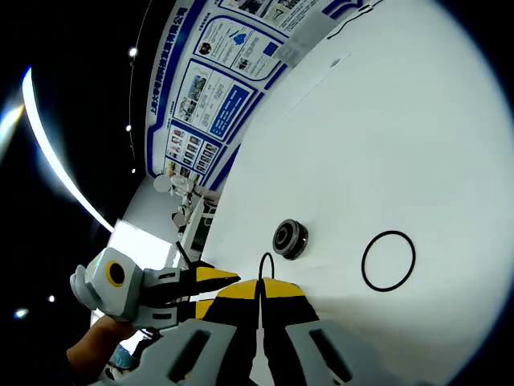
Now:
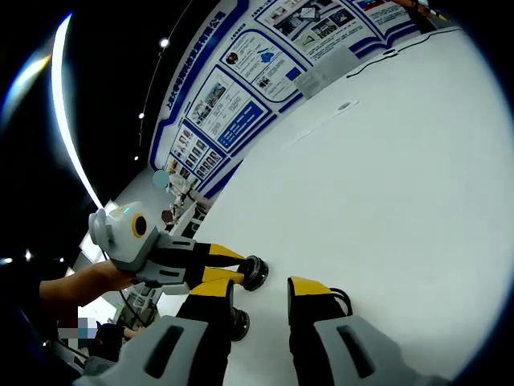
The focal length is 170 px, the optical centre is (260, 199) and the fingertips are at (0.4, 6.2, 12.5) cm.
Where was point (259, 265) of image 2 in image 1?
[298, 228]
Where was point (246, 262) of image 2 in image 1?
[282, 229]
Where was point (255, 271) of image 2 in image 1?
[295, 236]
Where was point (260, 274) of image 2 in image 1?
[301, 238]
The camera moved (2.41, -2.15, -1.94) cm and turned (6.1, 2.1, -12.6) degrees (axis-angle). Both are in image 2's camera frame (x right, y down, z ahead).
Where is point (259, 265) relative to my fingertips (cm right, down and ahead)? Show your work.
In image 1: (298, 228)
Lens distortion: small
Corrected for the turn = (298, 228) rotated by (-6.1, -2.1, 12.6) degrees = (283, 254)
Parallax in x = 283 - 259 = 24 px
Pixels from centre = 283 - 260 = 23 px
Depth = (focal length × move right - pixels from centre × move ahead) / parallax = (170 × 2.41 - 23 × (-1.94)) / 24 = (409.7 - (-44.62)) / 24 = 454.32 / 24 = 18.9 cm
Right of the camera ≈ -0.1 cm
Down from the camera ≈ 7.7 cm
Offset = (right, down, depth) - fingertips = (-0.1, 7.7, 18.9) - (0.4, 6.2, 12.5) = (-0.5, 1.5, 6.4) cm
Between the fingers? no
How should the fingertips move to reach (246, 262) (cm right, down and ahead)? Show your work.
In image 1: (282, 229)
Lens distortion: small
Corrected for the turn = (282, 229) rotated by (-6.1, -2.1, 12.6) degrees = (267, 251)
Parallax in x = 267 - 246 = 21 px
Pixels from centre = 267 - 260 = 7 px
Depth = (focal length × move right - pixels from centre × move ahead) / parallax = (170 × 2.41 - 7 × (-1.94)) / 21 = (409.7 - (-13.58)) / 21 = 423.28 / 21 = 20.2 cm
Right of the camera ≈ -1.8 cm
Down from the camera ≈ 7.9 cm
Offset = (right, down, depth) - fingertips = (-1.8, 7.9, 20.2) - (0.4, 6.2, 12.5) = (-2.2, 1.7, 7.7) cm
Between the fingers? no
